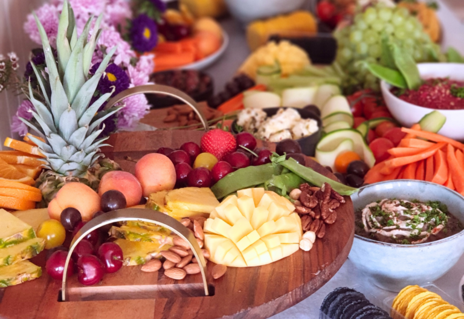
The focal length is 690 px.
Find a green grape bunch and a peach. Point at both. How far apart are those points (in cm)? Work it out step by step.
Green grape bunch: at (370, 43), depth ~ 124.5 cm
Peach: at (75, 201), depth ~ 71.4 cm
Difference across the image ~ 48.4 cm
Depth difference = 124.5 - 71.4 = 53.1 cm
Distance = sqrt(difference across the image**2 + depth difference**2) = sqrt(48.4**2 + 53.1**2) = 71.8 cm
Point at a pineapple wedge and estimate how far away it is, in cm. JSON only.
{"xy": [139, 251], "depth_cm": 68.8}
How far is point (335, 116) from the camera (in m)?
1.12
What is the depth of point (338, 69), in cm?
133.2
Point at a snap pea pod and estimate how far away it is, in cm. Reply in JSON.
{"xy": [316, 177], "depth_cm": 78.0}
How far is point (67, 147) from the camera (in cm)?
75.0
